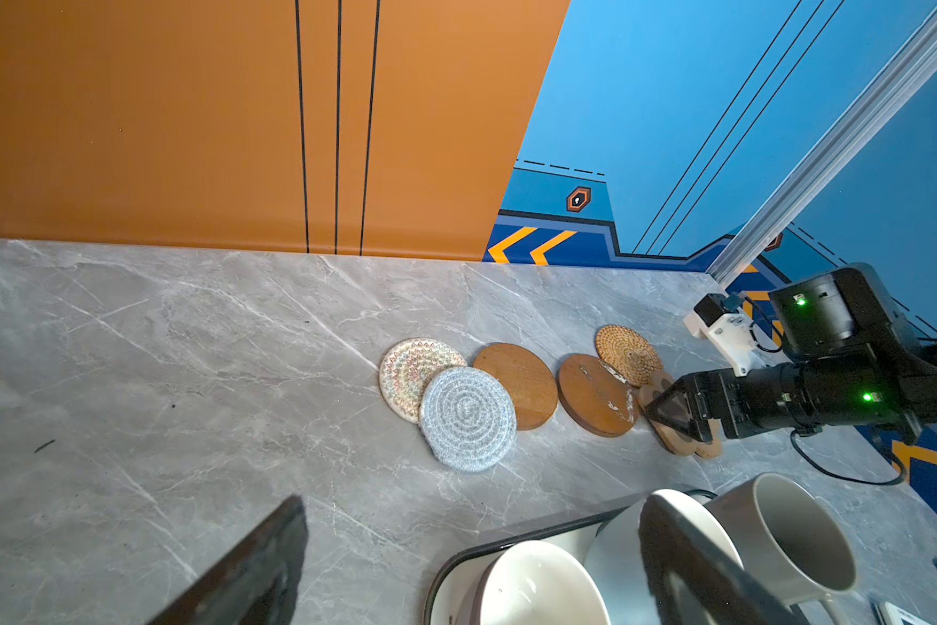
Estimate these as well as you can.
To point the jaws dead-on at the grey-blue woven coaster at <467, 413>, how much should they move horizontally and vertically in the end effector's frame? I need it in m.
It's 0.004 m to the left and 0.173 m down.
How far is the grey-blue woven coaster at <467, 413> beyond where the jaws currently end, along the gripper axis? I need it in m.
0.236 m.
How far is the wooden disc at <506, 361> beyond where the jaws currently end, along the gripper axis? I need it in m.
0.314 m.
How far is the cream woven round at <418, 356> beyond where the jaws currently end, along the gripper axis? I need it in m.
0.295 m.
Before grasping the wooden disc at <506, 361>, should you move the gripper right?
Yes
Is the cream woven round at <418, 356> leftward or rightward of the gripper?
The cream woven round at <418, 356>? left.
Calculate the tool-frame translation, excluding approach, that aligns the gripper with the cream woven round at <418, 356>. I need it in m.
The alignment correction needed for the cream woven round at <418, 356> in the gripper's frame is 0.062 m to the left and 0.145 m down.
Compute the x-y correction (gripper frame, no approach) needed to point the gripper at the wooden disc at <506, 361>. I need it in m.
In the tool frame, pointing the fingers straight at the wooden disc at <506, 361> calls for a shift of 0.044 m to the right and 0.165 m down.
